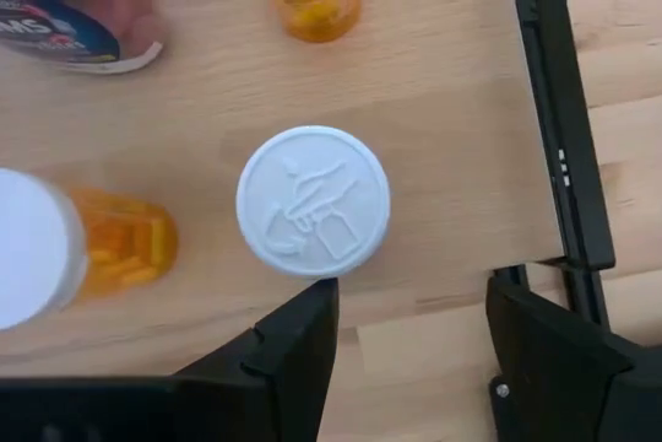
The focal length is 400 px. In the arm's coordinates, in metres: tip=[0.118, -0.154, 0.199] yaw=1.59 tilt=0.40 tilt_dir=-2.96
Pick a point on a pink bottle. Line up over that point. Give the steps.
Pink bottle: pixel (95, 36)
Spot straight below the gripper: (413, 271)
Error right in the picture ≈ -0.117 m
Error up in the picture ≈ 0.087 m
Picture right, in the arm's axes = (cos(yaw), sin(yaw)) = (cos(1.59), sin(1.59)) = (-0.019, 1.000)
Picture up, in the arm's axes = (-sin(yaw), cos(yaw)) = (-1.000, -0.019)
Move = error right * picture right + error up * picture up = -0.117 * (-0.019, 1.000) + 0.087 * (-1.000, -0.019) = (-0.085, -0.119) m
Target = tip + move = (0.118, -0.154) + (-0.085, -0.119) = (0.033, -0.273) m
Length of the move = sqrt((-0.085)^2 + (-0.119)^2) = 0.146 m
Lined up already (within 0.02 m)? 0.146 >= 0.02, so no
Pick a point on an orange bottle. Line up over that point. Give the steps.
Orange bottle: pixel (318, 20)
Spot straight below the gripper: (413, 271)
Error right in the picture ≈ -0.042 m
Error up in the picture ≈ 0.108 m
Picture right, in the arm's axes = (cos(yaw), sin(yaw)) = (cos(1.59), sin(1.59)) = (-0.019, 1.000)
Picture up, in the arm's axes = (-sin(yaw), cos(yaw)) = (-1.000, -0.019)
Move = error right * picture right + error up * picture up = -0.042 * (-0.019, 1.000) + 0.108 * (-1.000, -0.019) = (-0.107, -0.044) m
Target = tip + move = (0.118, -0.154) + (-0.107, -0.044) = (0.011, -0.198) m
Length of the move = sqrt((-0.107)^2 + (-0.044)^2) = 0.116 m
Lined up already (within 0.02 m)? 0.116 >= 0.02, so no
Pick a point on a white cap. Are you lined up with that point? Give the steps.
White cap: pixel (313, 197)
Spot straight below the gripper: (413, 271)
Error right in the picture ≈ -0.027 m
Error up in the picture ≈ 0.026 m
Picture right, in the arm's axes = (cos(yaw), sin(yaw)) = (cos(1.59), sin(1.59)) = (-0.019, 1.000)
Picture up, in the arm's axes = (-sin(yaw), cos(yaw)) = (-1.000, -0.019)
Move = error right * picture right + error up * picture up = -0.027 * (-0.019, 1.000) + 0.026 * (-1.000, -0.019) = (-0.025, -0.027) m
Target = tip + move = (0.118, -0.154) + (-0.025, -0.027) = (0.093, -0.181) m
Length of the move = sqrt((-0.025)^2 + (-0.027)^2) = 0.037 m
Lined up (within 0.02 m)? 0.037 >= 0.02, so no
